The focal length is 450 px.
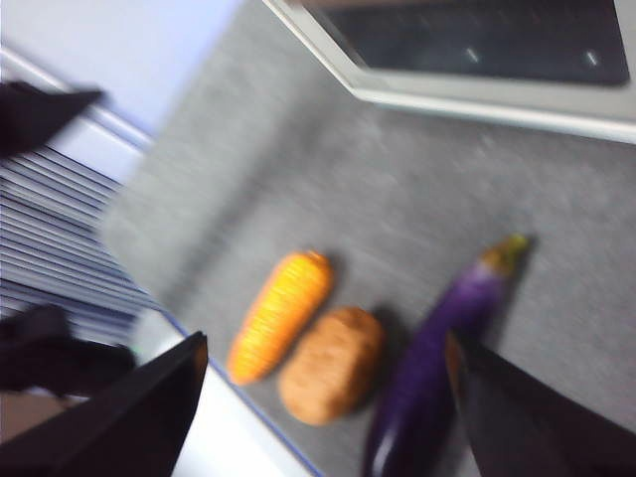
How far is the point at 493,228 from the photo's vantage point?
338 mm

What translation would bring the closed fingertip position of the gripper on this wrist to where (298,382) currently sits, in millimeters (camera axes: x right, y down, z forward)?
(-21, 77, 206)

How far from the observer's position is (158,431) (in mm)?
94

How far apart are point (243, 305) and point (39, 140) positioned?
9.48 inches

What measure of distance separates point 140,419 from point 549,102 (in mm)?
311

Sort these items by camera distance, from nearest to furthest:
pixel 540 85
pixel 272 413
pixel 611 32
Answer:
1. pixel 611 32
2. pixel 540 85
3. pixel 272 413

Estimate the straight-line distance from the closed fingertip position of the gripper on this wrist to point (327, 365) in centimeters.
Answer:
20.9

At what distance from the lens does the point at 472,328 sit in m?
0.298

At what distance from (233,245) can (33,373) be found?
0.232 metres

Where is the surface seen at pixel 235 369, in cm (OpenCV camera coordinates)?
(-8.2, 12.0, 40.7)

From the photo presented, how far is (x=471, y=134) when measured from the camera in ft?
1.253

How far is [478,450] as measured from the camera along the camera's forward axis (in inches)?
4.02

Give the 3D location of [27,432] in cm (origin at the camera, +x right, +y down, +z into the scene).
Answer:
(-5.0, 3.3, 7.5)

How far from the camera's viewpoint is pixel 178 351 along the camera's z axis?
0.349ft

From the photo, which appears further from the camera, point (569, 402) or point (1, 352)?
point (1, 352)

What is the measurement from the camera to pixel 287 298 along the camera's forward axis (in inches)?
15.40

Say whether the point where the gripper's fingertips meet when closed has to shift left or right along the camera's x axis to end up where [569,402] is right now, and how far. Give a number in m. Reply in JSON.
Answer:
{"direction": "right", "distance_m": 0.044}

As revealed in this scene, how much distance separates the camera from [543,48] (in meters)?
0.259

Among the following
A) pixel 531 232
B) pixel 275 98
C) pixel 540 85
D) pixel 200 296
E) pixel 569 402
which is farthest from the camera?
pixel 275 98

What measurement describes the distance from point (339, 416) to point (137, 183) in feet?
1.867

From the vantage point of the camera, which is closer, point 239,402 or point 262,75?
point 239,402

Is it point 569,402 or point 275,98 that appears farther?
point 275,98

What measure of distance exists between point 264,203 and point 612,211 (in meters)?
0.343

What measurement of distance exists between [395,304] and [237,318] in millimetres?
187

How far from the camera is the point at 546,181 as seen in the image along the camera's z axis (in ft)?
1.076

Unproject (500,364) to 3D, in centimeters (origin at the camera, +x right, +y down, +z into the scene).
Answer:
(3.8, 2.8, 9.9)

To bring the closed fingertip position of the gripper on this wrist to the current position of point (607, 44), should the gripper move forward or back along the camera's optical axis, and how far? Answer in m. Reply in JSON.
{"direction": "forward", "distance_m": 0.105}
